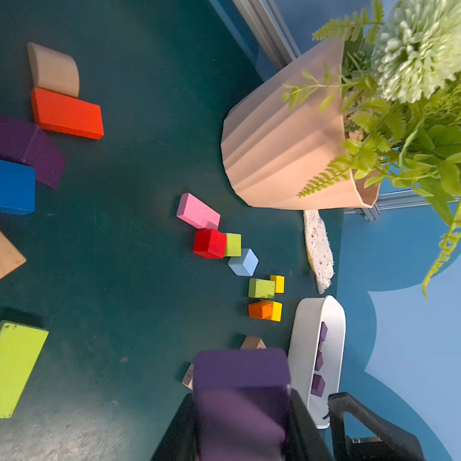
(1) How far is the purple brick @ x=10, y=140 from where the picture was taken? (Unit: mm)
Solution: 183 mm, roughly.
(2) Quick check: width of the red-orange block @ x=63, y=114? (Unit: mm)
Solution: Maybe 29 mm.
